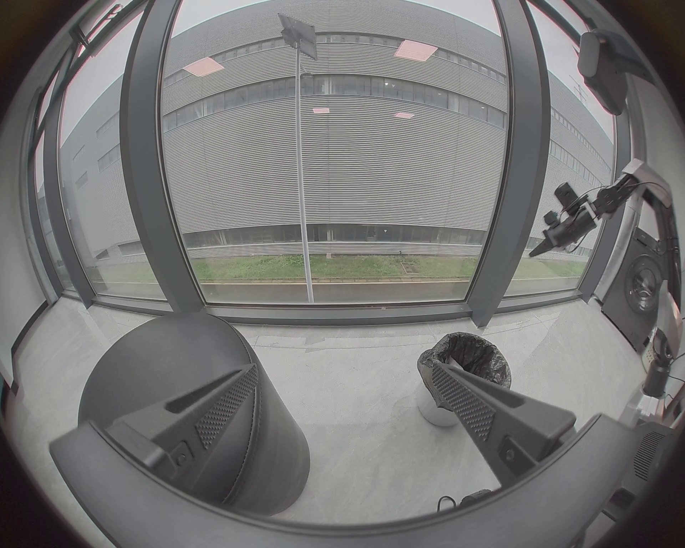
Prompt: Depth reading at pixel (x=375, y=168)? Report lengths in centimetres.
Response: 58.3 cm

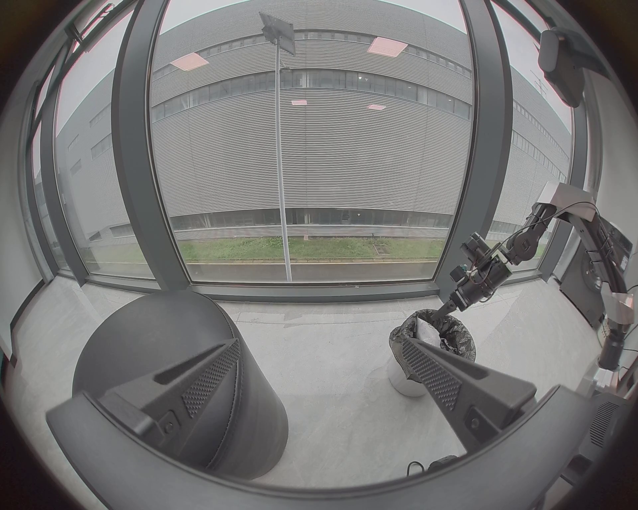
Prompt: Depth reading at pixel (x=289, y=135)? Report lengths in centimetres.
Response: 53.5 cm

